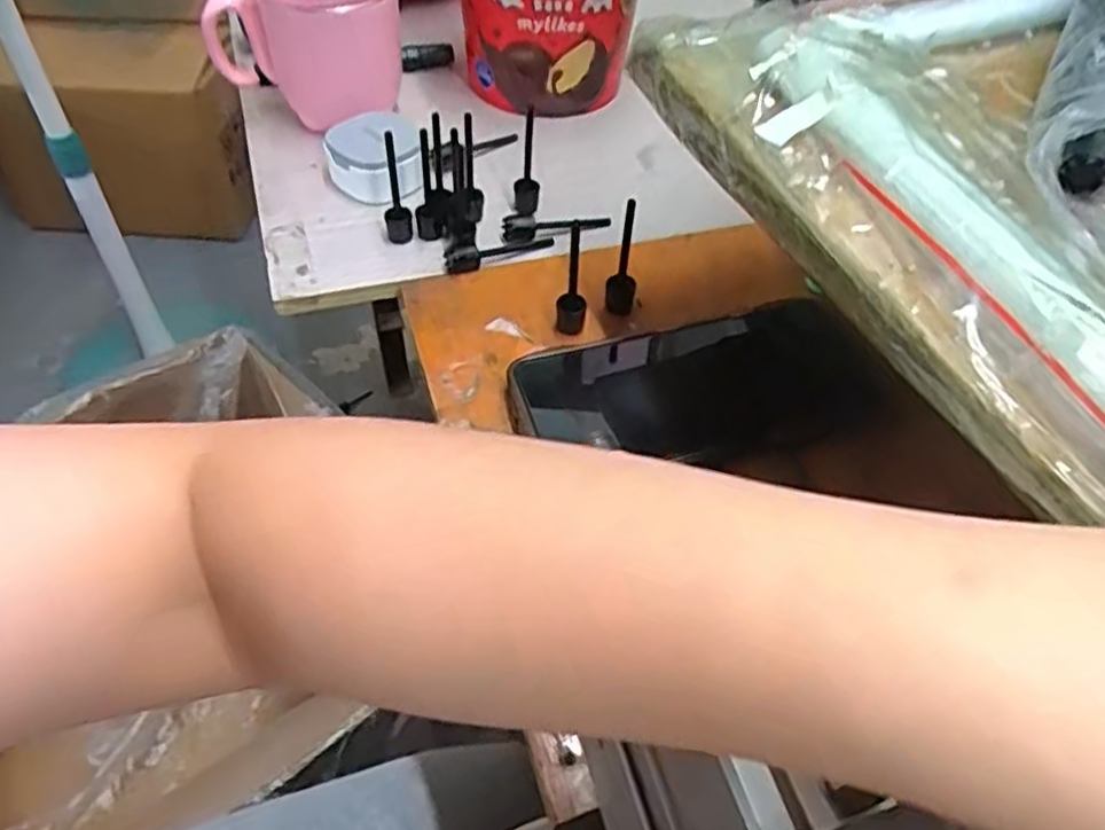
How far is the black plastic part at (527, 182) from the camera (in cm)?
44.3
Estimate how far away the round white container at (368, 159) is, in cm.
46.8
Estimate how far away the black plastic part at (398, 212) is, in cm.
42.1
